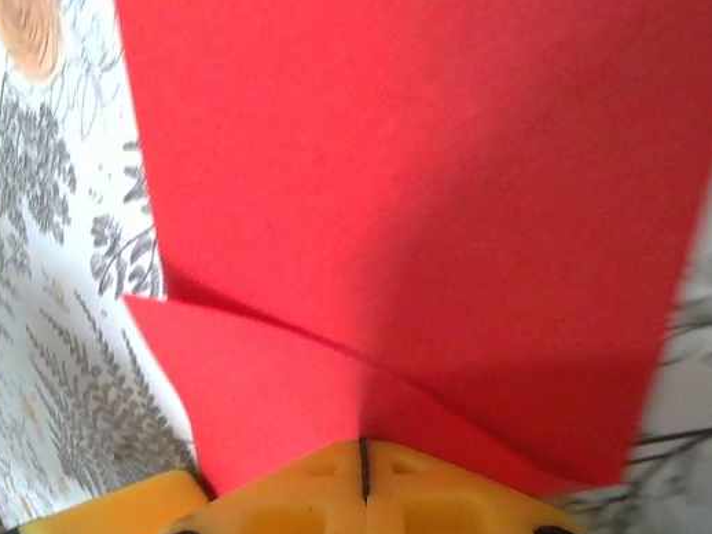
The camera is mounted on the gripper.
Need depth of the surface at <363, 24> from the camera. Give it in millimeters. 64 millimeters
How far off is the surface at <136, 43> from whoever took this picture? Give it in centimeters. 9.7 centimeters
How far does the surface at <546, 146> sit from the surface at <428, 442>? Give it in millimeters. 47 millimeters
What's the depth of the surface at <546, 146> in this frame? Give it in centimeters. 5.6 centimeters
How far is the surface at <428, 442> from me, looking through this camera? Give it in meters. 0.080 meters
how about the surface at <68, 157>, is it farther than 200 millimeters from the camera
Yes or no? No
